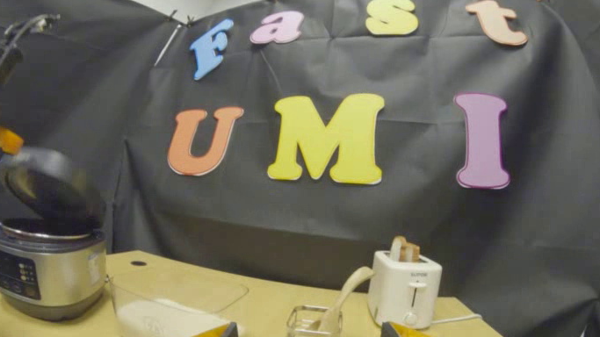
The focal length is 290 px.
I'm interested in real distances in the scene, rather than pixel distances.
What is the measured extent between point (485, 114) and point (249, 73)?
820mm

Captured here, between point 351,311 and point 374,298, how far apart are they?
7.9cm

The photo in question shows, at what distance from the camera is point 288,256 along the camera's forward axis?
0.818 m

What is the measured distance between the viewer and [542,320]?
0.485 meters

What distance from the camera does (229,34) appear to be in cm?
117.2

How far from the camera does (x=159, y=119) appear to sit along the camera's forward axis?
1.179 m

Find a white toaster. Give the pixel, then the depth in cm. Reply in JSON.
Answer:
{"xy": [403, 289], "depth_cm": 47.9}

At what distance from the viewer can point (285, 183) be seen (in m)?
0.880

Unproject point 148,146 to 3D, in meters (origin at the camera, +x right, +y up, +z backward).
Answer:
(-0.659, 0.136, -1.147)

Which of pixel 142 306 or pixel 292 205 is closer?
pixel 142 306

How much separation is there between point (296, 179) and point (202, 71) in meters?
0.746

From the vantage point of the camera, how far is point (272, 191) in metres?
0.888

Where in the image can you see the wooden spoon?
(347,289)

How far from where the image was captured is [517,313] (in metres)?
0.533

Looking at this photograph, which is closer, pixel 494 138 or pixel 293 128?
pixel 494 138

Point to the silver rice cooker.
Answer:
[46,271]

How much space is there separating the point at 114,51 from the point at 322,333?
153.6cm

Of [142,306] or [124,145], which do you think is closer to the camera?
[142,306]

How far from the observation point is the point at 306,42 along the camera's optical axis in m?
0.989

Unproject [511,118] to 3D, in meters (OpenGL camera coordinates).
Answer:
(0.598, 0.199, -0.665)
